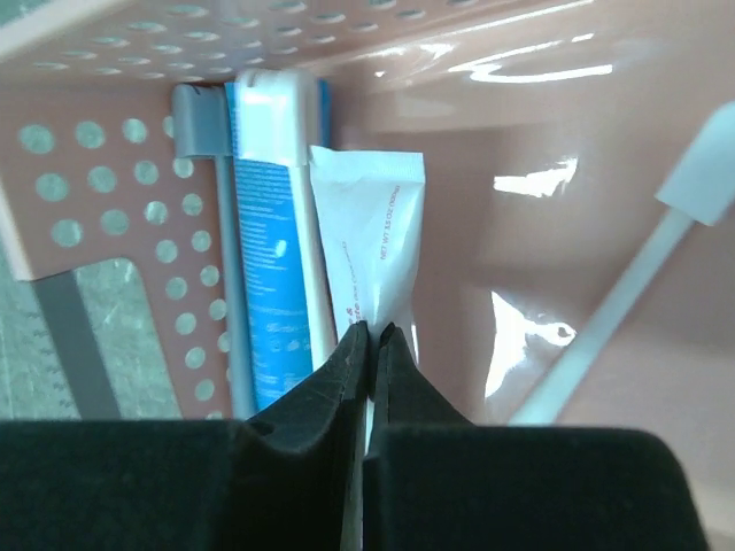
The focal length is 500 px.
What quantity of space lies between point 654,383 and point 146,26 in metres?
0.162

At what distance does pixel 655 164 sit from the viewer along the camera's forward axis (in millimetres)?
125

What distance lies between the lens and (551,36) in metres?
0.129

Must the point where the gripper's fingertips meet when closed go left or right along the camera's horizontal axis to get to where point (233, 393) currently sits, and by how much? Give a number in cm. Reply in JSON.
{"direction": "left", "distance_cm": 5.8}

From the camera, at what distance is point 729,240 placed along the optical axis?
0.121m

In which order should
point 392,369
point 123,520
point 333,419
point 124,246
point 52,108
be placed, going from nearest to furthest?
point 123,520, point 333,419, point 392,369, point 52,108, point 124,246

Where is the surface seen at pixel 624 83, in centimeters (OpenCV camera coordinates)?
(6.6, -4.9, 12.3)

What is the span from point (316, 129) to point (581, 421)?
130 mm

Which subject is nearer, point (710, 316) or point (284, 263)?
point (710, 316)

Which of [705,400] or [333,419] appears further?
[705,400]

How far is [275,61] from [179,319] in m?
0.101

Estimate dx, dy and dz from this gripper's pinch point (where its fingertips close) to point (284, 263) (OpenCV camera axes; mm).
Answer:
(-33, -22, 31)

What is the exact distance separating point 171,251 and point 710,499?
198 mm

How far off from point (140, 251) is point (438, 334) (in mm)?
109

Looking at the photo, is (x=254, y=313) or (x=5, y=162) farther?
(x=254, y=313)

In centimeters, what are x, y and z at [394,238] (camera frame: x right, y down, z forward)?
(0.7, -1.0, 12.9)

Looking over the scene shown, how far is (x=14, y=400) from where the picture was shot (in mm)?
434

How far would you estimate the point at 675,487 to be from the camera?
3.1 cm

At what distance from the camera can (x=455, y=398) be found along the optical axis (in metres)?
0.182

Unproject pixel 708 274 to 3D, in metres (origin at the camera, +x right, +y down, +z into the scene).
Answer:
(0.090, 0.000, 0.126)

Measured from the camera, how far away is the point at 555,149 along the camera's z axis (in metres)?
0.137

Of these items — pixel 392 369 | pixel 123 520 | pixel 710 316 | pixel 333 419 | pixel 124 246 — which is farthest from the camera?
pixel 124 246

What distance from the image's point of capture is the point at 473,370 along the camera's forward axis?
0.174m

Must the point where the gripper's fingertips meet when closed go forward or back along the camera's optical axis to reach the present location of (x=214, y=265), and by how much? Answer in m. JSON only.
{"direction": "forward", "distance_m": 0.055}

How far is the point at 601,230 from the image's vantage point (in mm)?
137

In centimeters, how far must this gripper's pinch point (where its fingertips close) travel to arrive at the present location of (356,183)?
4.6

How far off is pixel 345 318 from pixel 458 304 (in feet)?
0.140
